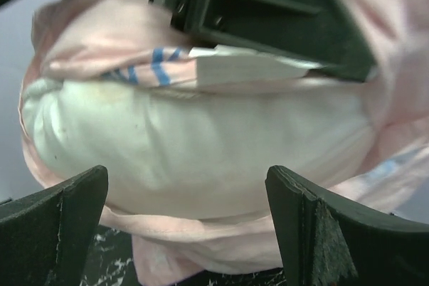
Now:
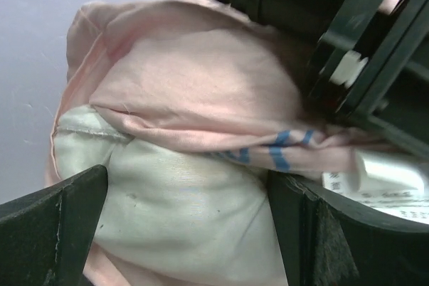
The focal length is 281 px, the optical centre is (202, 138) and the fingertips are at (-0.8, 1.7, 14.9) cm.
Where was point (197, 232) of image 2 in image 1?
[124, 147]
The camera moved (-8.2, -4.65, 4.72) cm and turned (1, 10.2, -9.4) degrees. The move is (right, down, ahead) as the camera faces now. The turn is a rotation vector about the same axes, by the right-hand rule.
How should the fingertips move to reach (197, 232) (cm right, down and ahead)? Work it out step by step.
Same point in image 1: (124, 147)
Lens distortion: small
Without the rotation = (124, 147) rotated by (-1, -10.2, 9.4) degrees = (66, 135)
Shift in x = 66 - 197 = -131 px
Pixels from centre = 66 - 202 = -136 px
Depth = (focal length * move right - pixels from centre * move ahead) / shift = (281 * (-8.2) - (-136) * 4.72) / (-131) = (-2304.2 - (-641.92)) / (-131) = -1662.28 / (-131) = 12.7 cm
Right of the camera = (x - centre x) * depth / focal length = (197 - 202) * 12.7 / 281 = -0.2 cm
Down from the camera = (y - centre y) * depth / focal length = (232 - 138) * 12.7 / 281 = 4.2 cm
Offset = (right, down, depth) - fingertips = (-0.2, 4.2, 12.7) - (-0.8, 1.7, 14.9) = (0.6, 2.5, -2.2) cm
Would the fingertips close on that exact spot? maybe
